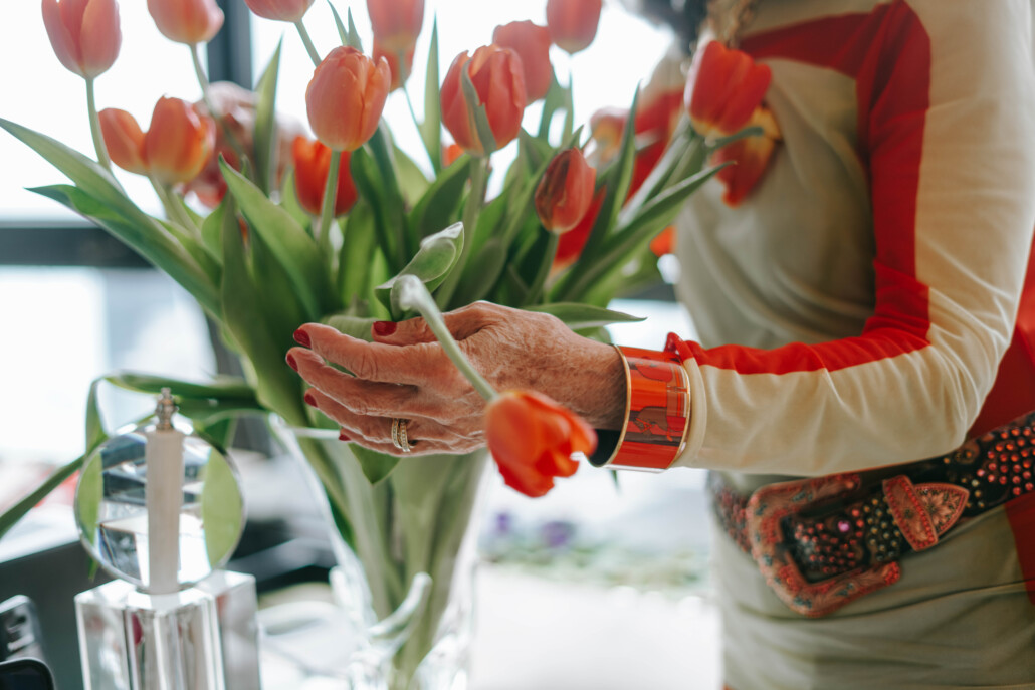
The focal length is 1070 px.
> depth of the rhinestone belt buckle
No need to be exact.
66 cm.
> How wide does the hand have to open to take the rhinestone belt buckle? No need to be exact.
8 cm.
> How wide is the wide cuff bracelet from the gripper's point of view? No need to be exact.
3 cm.
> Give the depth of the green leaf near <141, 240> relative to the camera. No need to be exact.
55 cm.
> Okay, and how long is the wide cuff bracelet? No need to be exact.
6 cm.
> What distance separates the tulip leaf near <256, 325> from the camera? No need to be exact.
56 cm.
